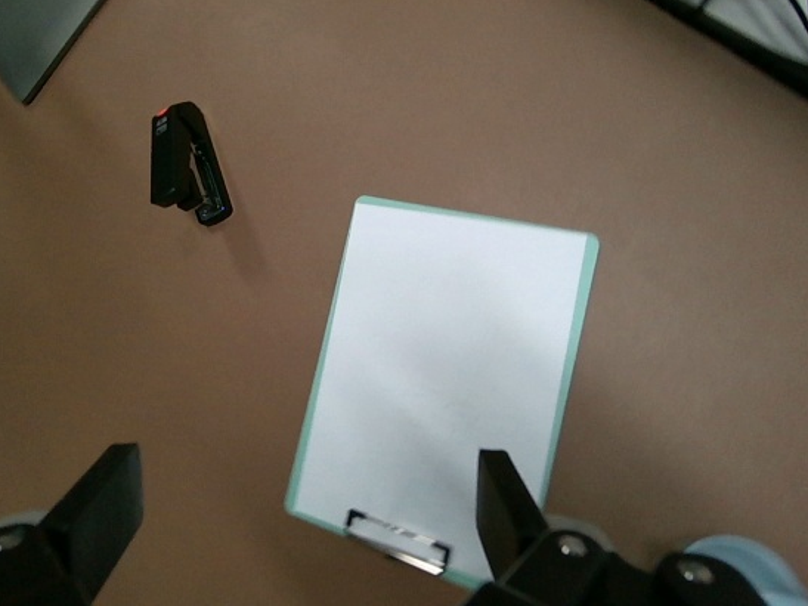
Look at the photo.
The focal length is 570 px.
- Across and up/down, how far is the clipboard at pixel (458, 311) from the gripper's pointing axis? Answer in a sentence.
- Aligning the claw with the clipboard at pixel (458, 311) in the gripper frame takes 0.108 metres to the right and 0.030 metres down.
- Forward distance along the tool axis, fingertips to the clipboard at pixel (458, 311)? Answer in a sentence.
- In the gripper's forward direction, the gap from the tips to the clipboard measures 0.340 metres.
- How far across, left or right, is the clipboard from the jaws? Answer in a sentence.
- The sideways correction needed to align the end effector with the clipboard is 0.108 metres to the right.
